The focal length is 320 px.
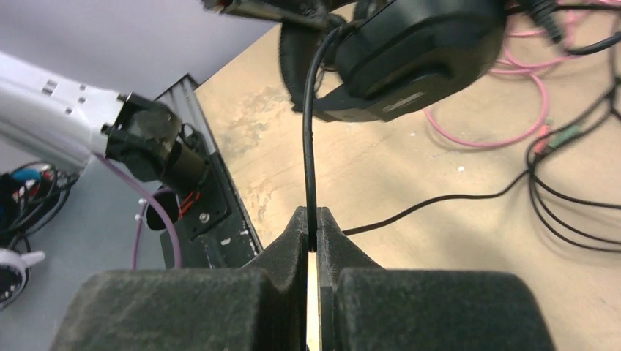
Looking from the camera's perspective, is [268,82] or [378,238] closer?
[378,238]

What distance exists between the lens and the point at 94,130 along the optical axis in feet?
1.135

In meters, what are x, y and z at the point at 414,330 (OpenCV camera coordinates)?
(0.010, 0.015, 0.031)

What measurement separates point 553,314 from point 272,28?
2.179ft

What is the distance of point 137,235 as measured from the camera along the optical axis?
19.01 inches

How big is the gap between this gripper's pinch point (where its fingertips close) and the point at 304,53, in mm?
163

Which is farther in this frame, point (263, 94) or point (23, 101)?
point (263, 94)

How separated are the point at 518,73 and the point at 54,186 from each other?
31.83 inches

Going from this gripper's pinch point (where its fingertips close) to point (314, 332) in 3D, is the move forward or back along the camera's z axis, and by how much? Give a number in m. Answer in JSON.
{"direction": "back", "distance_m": 0.051}

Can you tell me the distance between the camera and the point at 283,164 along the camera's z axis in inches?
17.33

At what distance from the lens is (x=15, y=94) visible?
1.038 ft

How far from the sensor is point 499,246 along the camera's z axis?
0.281m

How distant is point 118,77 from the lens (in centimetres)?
61.9

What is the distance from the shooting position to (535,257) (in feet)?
0.871

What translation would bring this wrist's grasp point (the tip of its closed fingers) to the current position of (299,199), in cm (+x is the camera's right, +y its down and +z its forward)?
(-2.0, 0.9, 25.1)

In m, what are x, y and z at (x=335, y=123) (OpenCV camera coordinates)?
(0.025, -0.078, 0.435)

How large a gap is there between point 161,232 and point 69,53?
0.377 m

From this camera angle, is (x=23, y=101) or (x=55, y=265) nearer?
(x=23, y=101)

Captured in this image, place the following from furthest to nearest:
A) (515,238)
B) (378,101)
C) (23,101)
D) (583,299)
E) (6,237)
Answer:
1. (6,237)
2. (23,101)
3. (515,238)
4. (583,299)
5. (378,101)

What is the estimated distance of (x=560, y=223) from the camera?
0.268 meters

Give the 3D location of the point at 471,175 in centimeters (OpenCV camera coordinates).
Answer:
(15.8, -0.6, 32.2)

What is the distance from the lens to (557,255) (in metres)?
0.260

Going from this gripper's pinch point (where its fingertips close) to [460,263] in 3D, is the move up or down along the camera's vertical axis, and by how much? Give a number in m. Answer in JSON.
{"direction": "down", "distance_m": 0.060}

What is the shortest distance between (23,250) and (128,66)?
1.298ft

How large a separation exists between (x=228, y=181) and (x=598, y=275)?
0.421m

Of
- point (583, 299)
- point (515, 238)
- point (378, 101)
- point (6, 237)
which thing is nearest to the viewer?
point (378, 101)

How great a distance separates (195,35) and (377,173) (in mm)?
490
